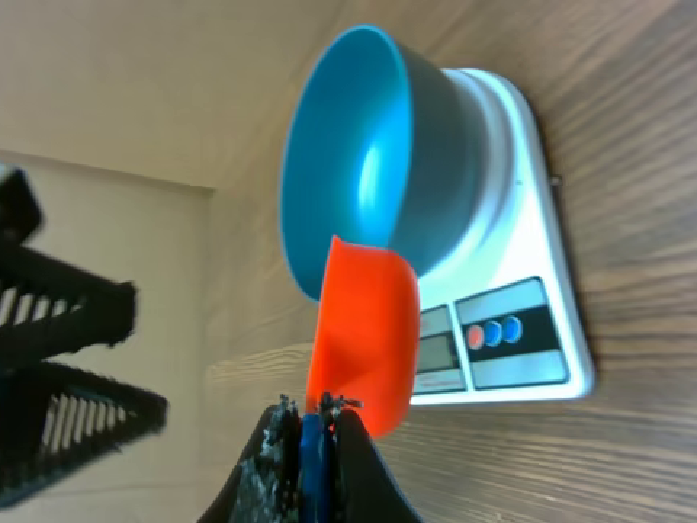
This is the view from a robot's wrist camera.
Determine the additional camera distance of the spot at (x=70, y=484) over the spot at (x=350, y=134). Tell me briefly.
I'd say 0.444 meters.

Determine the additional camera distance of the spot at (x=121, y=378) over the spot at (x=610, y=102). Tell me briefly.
I'd say 0.625 meters.

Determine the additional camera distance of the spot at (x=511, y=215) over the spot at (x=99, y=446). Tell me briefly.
I'd say 0.061 meters.

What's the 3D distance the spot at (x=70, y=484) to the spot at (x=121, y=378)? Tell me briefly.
About 0.193 meters apart.

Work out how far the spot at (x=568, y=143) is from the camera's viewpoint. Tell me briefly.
Its depth is about 0.268 meters.

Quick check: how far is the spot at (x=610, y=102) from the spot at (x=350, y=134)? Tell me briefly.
Estimated: 0.171 meters.

